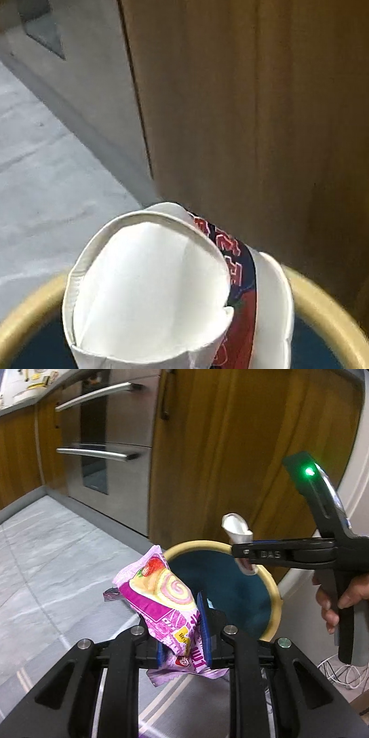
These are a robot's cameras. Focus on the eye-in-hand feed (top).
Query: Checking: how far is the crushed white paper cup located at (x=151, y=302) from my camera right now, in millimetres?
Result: 107 millimetres
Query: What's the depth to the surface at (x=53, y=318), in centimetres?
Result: 24.8 centimetres
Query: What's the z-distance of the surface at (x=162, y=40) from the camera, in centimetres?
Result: 33.4 centimetres
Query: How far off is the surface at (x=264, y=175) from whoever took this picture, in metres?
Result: 0.310 metres
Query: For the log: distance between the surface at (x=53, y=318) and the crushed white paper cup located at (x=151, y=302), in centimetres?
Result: 16.9 centimetres
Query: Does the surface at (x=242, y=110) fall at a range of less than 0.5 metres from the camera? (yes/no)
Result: yes
